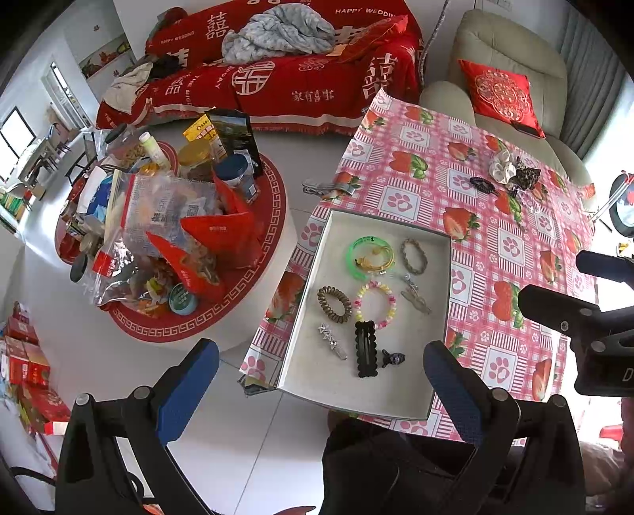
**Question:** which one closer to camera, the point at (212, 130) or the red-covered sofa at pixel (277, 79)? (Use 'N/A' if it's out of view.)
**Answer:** the point at (212, 130)

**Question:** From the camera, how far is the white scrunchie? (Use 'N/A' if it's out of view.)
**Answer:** 17.3 inches

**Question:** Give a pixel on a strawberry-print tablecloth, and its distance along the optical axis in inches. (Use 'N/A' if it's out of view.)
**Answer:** (495, 245), 15.2 inches

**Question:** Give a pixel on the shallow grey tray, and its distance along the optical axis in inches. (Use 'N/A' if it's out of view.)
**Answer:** (312, 278), 14.5 inches

